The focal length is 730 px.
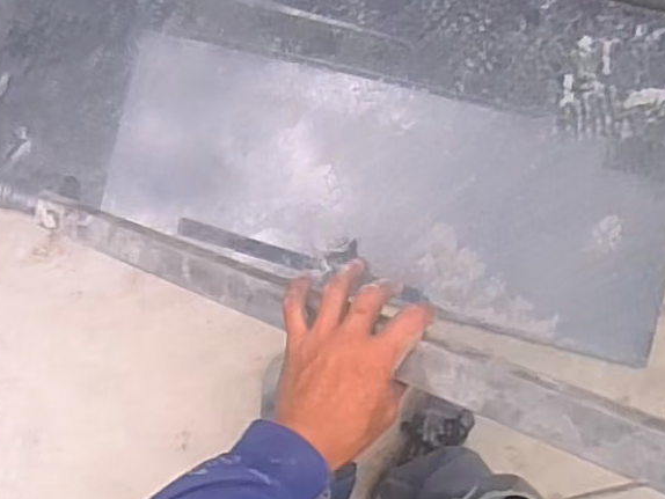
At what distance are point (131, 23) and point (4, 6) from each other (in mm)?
239

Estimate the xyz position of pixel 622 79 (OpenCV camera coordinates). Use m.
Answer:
(0.498, -0.293, 1.286)

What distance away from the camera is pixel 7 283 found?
128.8 cm

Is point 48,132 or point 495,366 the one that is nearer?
point 495,366

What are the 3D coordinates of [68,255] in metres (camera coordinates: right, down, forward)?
(-0.482, 0.011, 1.298)

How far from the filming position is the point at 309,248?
1.284 m

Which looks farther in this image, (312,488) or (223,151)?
(223,151)

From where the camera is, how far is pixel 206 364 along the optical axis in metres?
1.284

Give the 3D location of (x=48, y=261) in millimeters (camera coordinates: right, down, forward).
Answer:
(-518, 21, 1292)

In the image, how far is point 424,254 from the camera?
4.199 ft

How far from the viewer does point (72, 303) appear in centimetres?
129.9

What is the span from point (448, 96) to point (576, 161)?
0.245 meters

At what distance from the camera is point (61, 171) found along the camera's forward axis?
1.270 m

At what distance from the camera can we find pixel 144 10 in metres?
1.284

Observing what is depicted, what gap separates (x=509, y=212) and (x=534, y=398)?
80.4 centimetres

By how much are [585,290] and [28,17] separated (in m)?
1.097

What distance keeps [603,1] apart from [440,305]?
1.952 feet

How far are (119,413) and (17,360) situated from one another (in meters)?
0.212

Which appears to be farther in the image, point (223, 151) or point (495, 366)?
point (223, 151)

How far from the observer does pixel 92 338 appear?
1.308 metres

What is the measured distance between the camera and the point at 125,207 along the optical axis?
4.178ft
